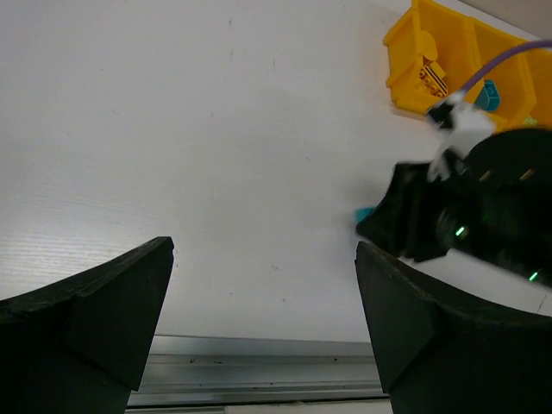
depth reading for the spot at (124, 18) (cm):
43.2
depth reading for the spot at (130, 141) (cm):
39.3
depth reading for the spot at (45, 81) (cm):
37.8
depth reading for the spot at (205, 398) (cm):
35.9
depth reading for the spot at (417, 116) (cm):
57.4
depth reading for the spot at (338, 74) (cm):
53.6
